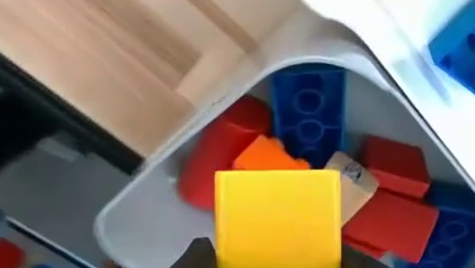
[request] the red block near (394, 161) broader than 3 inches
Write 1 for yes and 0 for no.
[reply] 0
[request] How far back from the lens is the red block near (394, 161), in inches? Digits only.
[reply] 7.7
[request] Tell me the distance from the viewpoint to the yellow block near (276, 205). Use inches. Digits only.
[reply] 3.6
